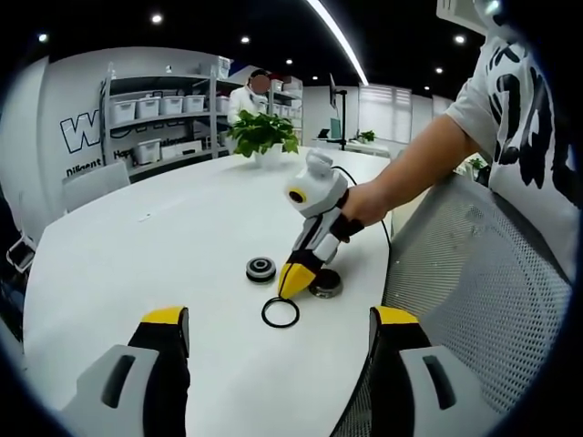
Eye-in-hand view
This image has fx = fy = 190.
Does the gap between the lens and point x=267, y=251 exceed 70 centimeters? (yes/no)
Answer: No.
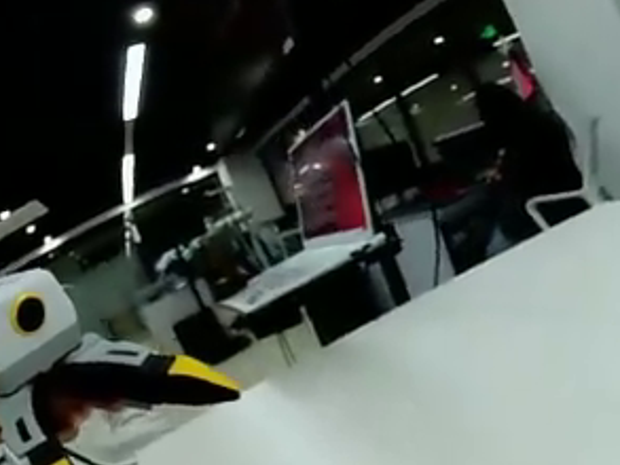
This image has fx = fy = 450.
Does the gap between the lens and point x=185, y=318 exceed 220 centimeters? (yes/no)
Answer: Yes.
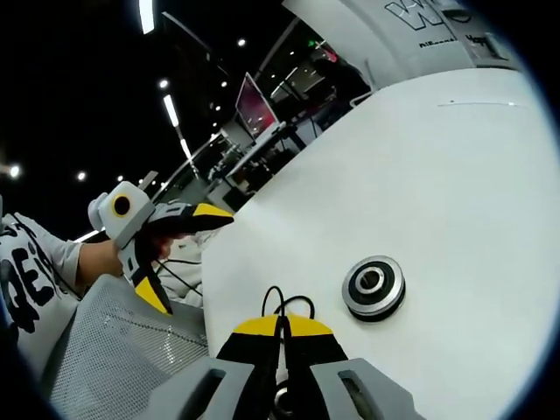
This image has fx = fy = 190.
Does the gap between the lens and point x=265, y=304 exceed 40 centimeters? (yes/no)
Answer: No.
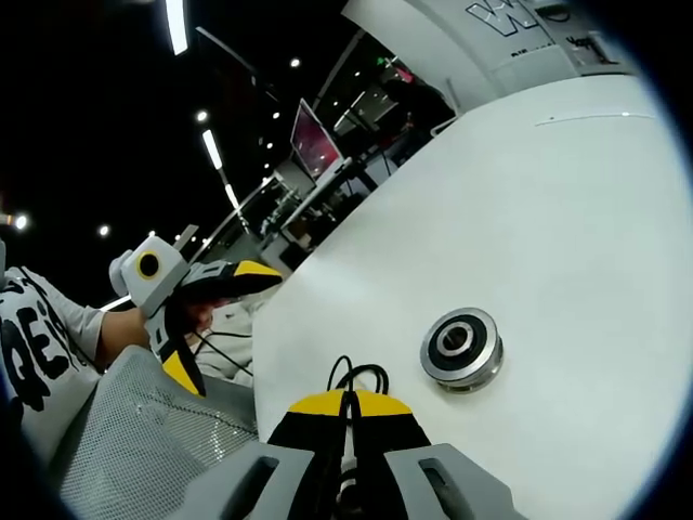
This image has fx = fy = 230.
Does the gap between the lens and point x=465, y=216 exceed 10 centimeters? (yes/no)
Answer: Yes.
